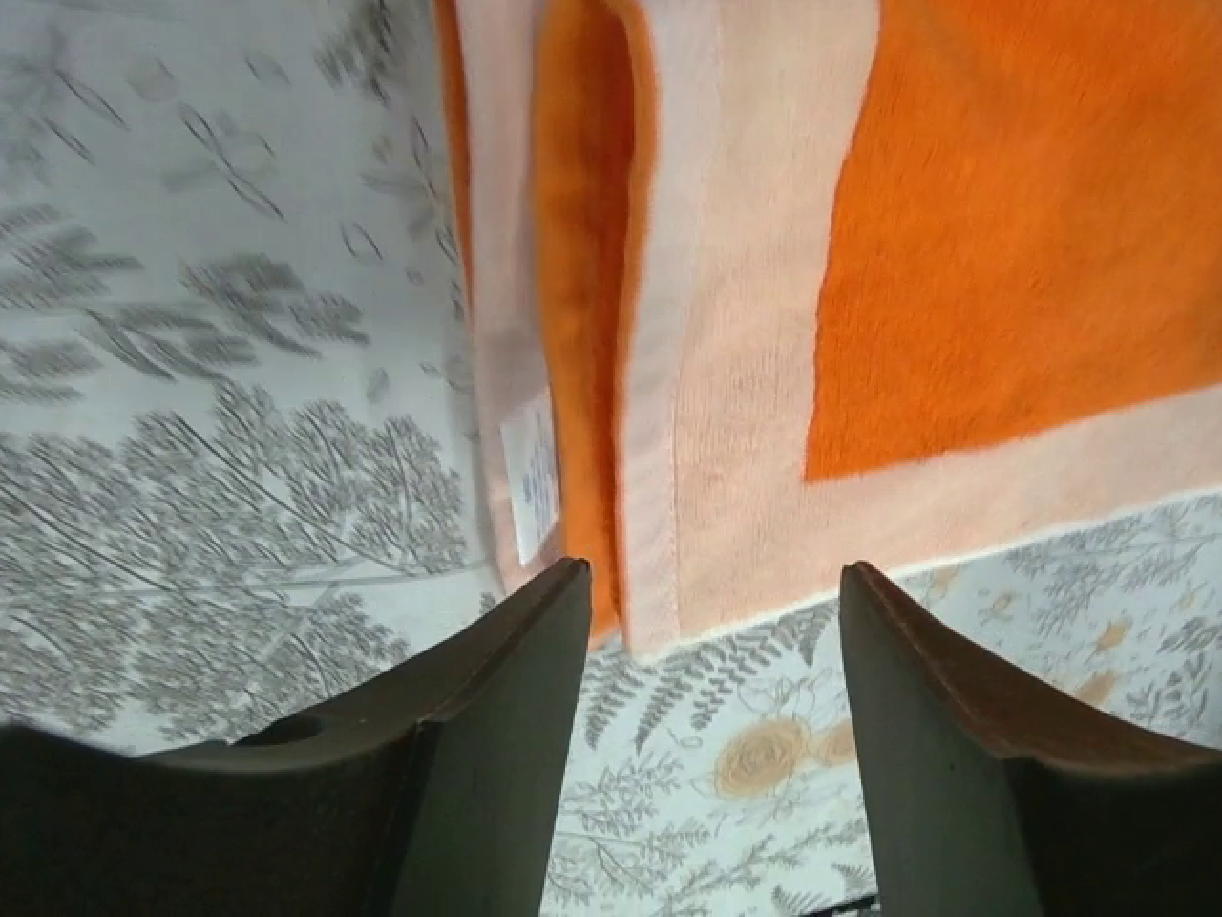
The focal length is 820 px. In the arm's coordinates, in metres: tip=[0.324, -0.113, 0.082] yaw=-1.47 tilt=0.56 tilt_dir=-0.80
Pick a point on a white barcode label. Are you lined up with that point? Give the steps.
White barcode label: at (529, 425)
Going straight down, the gripper lands at: (617, 447)
Offset right in the image ~ -0.014 m
Offset up in the image ~ -0.002 m
Image right, in the arm's axes = (cos(yaw), sin(yaw)) = (cos(-1.47), sin(-1.47)) = (0.101, -0.995)
Image up, in the arm's axes = (-sin(yaw), cos(yaw)) = (0.995, 0.101)
Move = offset right * image right + offset up * image up = -0.014 * (0.101, -0.995) + (-0.002) * (0.995, 0.101) = (-0.003, 0.014) m
New position = tip + move = (0.324, -0.113) + (-0.003, 0.014) = (0.321, -0.099) m
Distance to move = sqrt((-0.003)**2 + 0.014**2) = 0.014 m
Lined up (within 0.02 m)? 0.014 < 0.02, so yes
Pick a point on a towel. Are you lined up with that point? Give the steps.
Towel: at (1012, 268)
Going straight down, the gripper lands at: (617, 447)
Offset right in the image ~ 0.108 m
Offset up in the image ~ 0.029 m
Image right, in the arm's axes = (cos(yaw), sin(yaw)) = (cos(-1.47), sin(-1.47)) = (0.101, -0.995)
Image up, in the arm's axes = (-sin(yaw), cos(yaw)) = (0.995, 0.101)
Move = offset right * image right + offset up * image up = 0.108 * (0.101, -0.995) + 0.029 * (0.995, 0.101) = (0.040, -0.105) m
New position = tip + move = (0.324, -0.113) + (0.040, -0.105) = (0.364, -0.218) m
Distance to move = sqrt(0.040**2 + (-0.105)**2) = 0.112 m
Lined up (within 0.02 m)? 0.112 >= 0.02, so no
